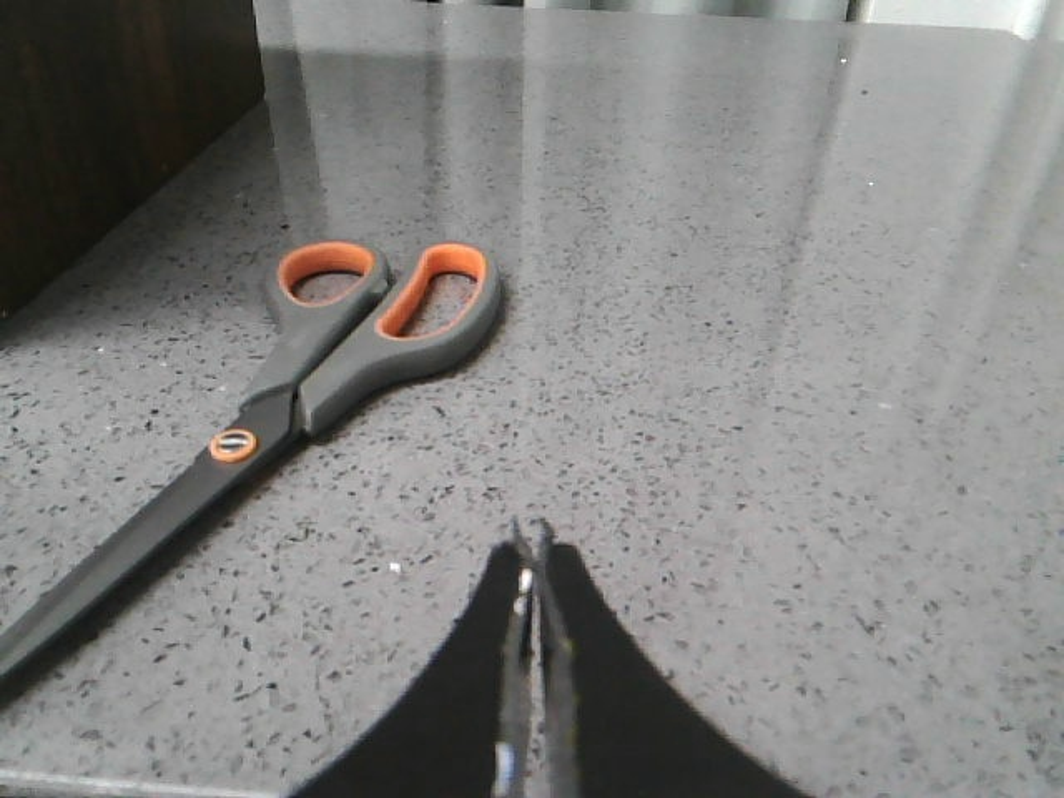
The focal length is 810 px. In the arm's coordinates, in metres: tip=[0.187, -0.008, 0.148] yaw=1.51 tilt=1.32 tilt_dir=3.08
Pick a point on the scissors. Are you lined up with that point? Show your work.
Scissors: at (316, 356)
Spot straight below the gripper: (544, 772)
Gap right in the picture ≈ -0.060 m
Gap up in the picture ≈ 0.112 m
Picture right, in the arm's axes = (cos(yaw), sin(yaw)) = (cos(1.51), sin(1.51)) = (0.061, 0.998)
Picture up, in the arm's axes = (-sin(yaw), cos(yaw)) = (-0.998, 0.061)
Move = gap right · picture right + gap up · picture up = -0.060 · (0.061, 0.998) + 0.112 · (-0.998, 0.061) = (-0.115, -0.053) m
Target = tip + move = (0.187, -0.008) + (-0.115, -0.053) = (0.072, -0.061) m
Distance to move = √((-0.115)² + (-0.053)²) = 0.127 m
Lined up (within 0.02 m)? 0.127 ≥ 0.02, so no
